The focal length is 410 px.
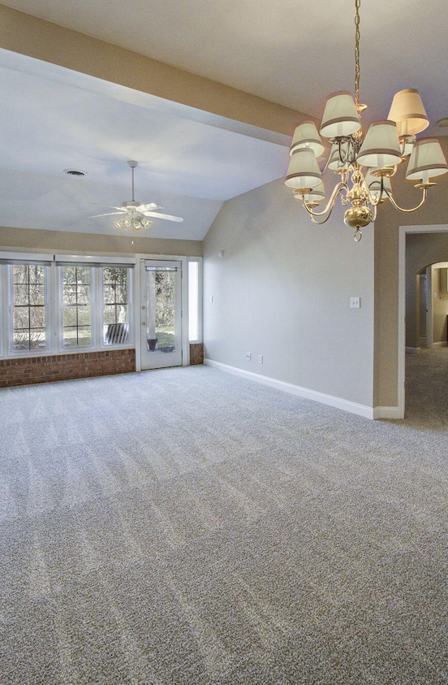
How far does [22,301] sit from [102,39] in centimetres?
468

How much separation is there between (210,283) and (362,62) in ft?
16.3

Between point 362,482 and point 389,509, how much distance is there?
0.39 metres

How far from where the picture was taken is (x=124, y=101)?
10.2ft

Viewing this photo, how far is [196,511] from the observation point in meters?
2.65

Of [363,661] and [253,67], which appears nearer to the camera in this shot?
[363,661]

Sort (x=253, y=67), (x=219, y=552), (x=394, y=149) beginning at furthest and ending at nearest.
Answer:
(x=253, y=67) > (x=219, y=552) > (x=394, y=149)

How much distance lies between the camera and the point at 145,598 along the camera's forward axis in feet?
6.24

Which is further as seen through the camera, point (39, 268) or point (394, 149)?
point (39, 268)

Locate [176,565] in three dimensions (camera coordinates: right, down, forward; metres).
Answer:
(-0.24, 1.14, 2.13)

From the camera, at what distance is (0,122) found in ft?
12.2

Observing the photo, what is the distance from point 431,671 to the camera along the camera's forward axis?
1.49 m

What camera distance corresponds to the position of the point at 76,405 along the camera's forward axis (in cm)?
523

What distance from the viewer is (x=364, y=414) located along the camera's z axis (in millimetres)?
4531

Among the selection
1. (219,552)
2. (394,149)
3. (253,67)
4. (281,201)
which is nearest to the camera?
(394,149)

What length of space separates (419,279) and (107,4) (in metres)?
9.13

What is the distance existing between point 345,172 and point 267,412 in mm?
3051

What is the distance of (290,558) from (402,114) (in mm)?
2414

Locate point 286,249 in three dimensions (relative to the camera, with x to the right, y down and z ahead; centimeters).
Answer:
(84, -125, 552)

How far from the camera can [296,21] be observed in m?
2.35

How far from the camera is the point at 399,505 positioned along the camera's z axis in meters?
2.66

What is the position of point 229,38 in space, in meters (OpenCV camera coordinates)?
(0.03, -1.86, 2.52)

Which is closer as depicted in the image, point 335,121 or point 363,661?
point 363,661
